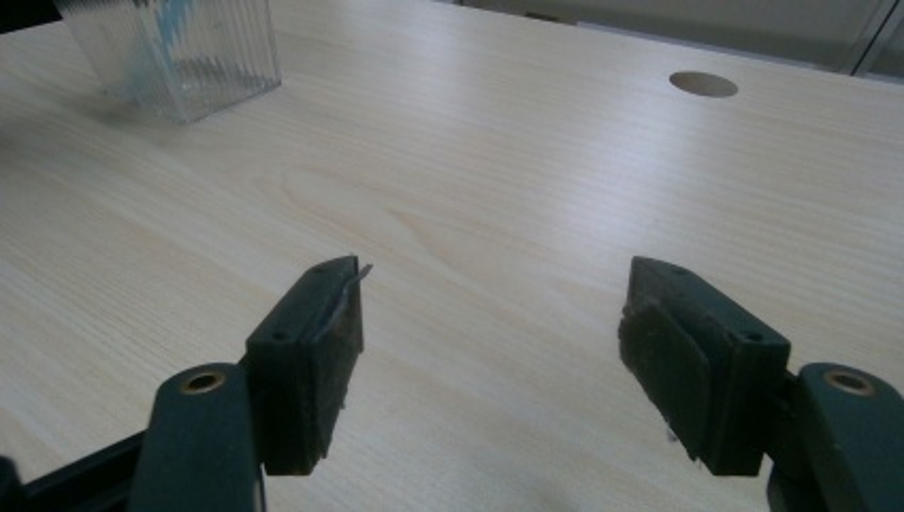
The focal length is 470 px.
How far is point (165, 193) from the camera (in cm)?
23.7
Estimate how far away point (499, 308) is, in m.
0.18
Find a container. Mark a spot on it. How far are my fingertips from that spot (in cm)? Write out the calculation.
Where the fingertips would meet: pixel (488, 283), depth ≈ 11.2 cm
Container: pixel (175, 54), depth ≈ 26.4 cm
Forward = object depth - fingertip depth = 26.4 - 11.2 = 15.2 cm
Right of the fingertips ≈ -16.7 cm
Down from the fingertips ≈ -12.2 cm
Distance = √(forward² + right² + down²) = √(15.2² + (-16.7)² + (-12.2)²) = 25.7 cm
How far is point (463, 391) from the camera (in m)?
0.16
